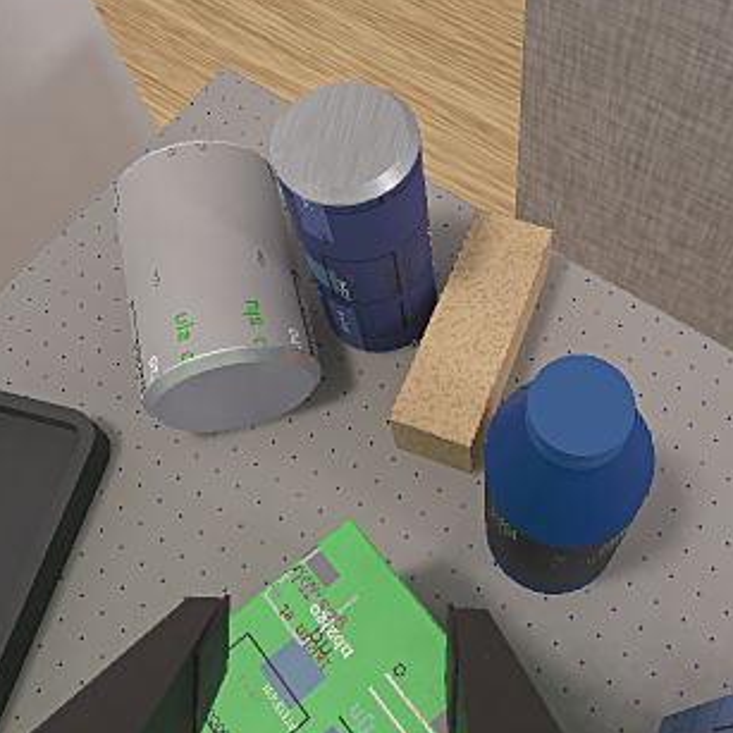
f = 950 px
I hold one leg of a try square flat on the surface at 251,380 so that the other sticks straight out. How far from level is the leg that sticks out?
0°
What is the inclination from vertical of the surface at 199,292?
90°
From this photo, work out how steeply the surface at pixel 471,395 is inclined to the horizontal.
1°
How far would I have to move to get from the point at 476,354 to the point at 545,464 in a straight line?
4.6 inches
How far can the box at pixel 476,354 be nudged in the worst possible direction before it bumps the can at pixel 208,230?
1.4 inches
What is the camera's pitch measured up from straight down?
24°
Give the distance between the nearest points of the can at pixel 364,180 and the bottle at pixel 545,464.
2.9 inches
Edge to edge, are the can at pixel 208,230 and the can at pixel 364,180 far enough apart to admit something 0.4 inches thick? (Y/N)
N
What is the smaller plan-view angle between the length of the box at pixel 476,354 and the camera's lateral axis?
67°
